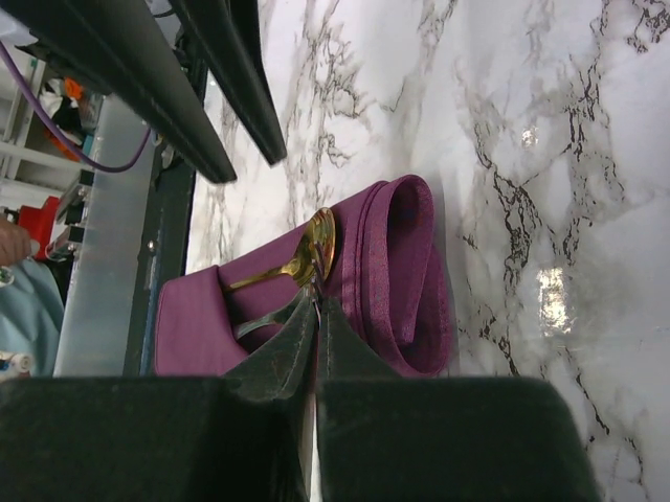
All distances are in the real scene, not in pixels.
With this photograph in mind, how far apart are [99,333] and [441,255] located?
0.553 m

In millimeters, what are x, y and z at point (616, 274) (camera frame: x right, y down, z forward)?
(82, 6, 121)

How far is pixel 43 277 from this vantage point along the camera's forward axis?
99.1cm

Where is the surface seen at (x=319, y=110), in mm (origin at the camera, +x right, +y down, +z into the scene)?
(-11, -88, 254)

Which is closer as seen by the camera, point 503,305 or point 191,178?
point 503,305

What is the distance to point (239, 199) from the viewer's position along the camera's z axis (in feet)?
1.039

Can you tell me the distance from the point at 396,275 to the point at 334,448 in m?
0.126

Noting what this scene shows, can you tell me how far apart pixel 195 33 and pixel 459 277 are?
0.121 m

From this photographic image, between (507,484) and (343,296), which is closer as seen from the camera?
(507,484)

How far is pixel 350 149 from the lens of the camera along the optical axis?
0.737ft

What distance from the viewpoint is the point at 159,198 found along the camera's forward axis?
0.462 metres

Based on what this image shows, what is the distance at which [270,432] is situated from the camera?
0.159 feet

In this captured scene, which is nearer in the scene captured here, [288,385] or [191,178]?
[288,385]

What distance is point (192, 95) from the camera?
0.112 m

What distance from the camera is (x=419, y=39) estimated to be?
19.9cm

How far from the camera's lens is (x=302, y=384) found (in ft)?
0.258

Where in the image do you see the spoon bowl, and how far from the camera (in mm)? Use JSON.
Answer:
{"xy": [317, 248], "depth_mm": 189}

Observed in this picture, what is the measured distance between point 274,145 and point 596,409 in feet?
0.389
